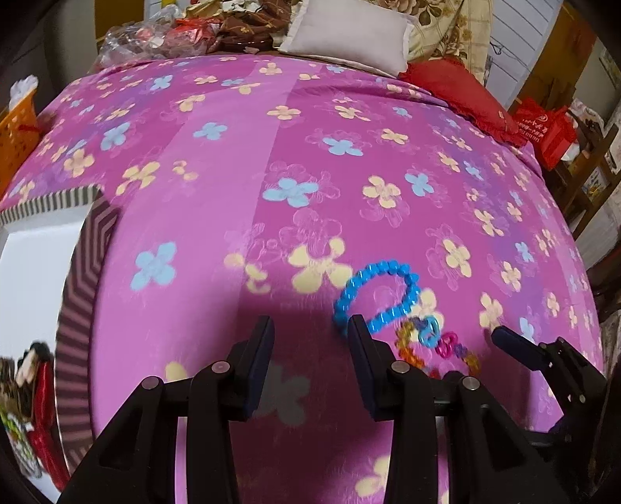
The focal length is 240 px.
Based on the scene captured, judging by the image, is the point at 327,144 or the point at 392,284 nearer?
the point at 392,284

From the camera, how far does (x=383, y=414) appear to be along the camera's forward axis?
2.35 inches

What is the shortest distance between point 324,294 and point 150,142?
0.802 feet

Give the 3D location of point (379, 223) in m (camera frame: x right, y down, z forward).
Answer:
(0.058, -0.024, 0.195)

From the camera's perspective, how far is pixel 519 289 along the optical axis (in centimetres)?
19.3

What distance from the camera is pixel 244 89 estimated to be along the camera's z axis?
0.261 meters

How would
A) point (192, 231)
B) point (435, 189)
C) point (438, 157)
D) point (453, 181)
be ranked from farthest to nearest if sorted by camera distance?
point (438, 157), point (453, 181), point (435, 189), point (192, 231)

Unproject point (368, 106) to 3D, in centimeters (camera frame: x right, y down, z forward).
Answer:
(9.2, -23.2, 32.4)

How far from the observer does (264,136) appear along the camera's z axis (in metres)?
0.231

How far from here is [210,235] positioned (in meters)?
0.162

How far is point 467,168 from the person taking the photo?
0.959 feet

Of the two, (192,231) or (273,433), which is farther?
(192,231)

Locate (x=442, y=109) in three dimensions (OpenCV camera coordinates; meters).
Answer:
(0.307, -0.338, 0.430)

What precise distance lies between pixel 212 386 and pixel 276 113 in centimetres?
29.3

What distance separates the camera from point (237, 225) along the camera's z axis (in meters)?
0.170

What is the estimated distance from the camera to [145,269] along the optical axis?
13.9cm

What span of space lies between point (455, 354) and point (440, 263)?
7.9 cm

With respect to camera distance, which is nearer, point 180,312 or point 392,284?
point 180,312

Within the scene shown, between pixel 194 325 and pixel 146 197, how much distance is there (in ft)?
0.401

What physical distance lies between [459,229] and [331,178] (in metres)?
0.141

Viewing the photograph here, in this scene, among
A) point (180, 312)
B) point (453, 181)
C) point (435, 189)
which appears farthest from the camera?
point (453, 181)

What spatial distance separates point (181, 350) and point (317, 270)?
10.3 centimetres

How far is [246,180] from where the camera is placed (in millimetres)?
194
